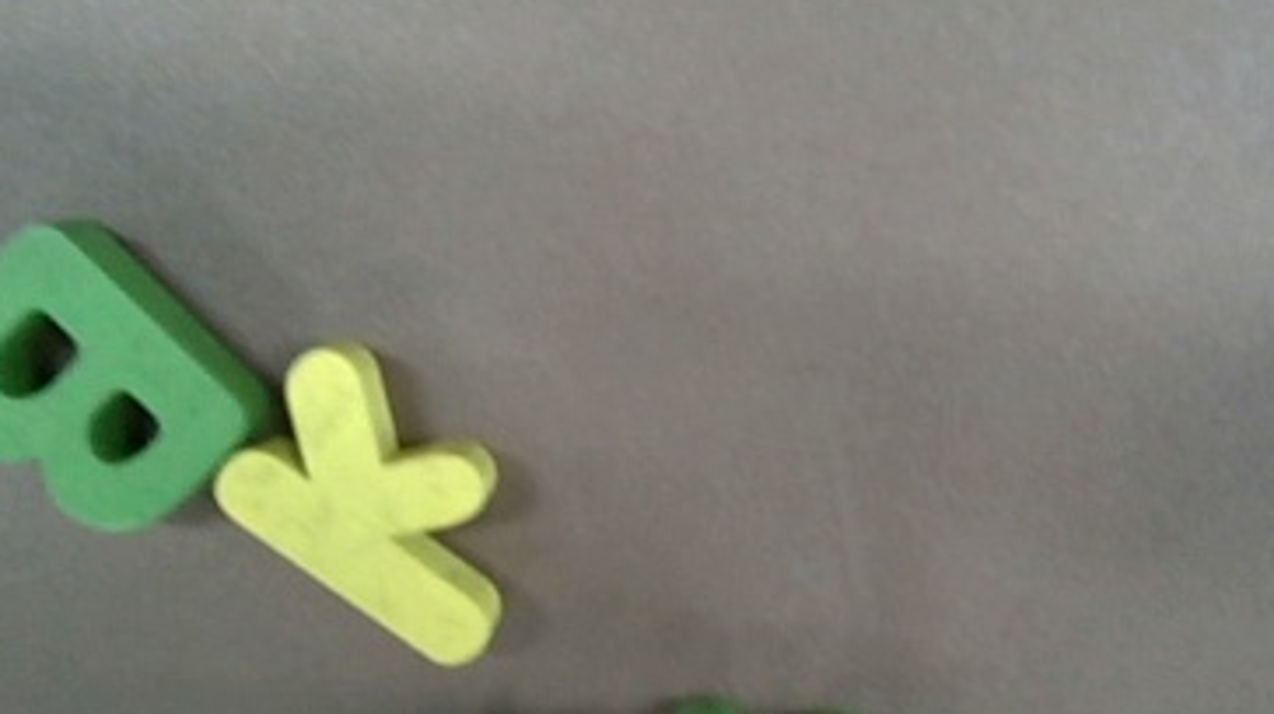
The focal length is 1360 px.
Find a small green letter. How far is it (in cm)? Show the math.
Location: (68, 362)
Endpoints: (9, 461), (172, 297)
Size in pixels = sqrt((172 - 9)^2 + (461 - 297)^2) = 231 px
Actual size ≈ 2.4 cm
Depth = focal length * actual size / size in pixels = 1360 * 2.4 / 231 = 14.1 cm
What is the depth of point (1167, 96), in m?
0.15
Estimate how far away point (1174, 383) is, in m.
0.15
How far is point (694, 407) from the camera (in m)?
0.15
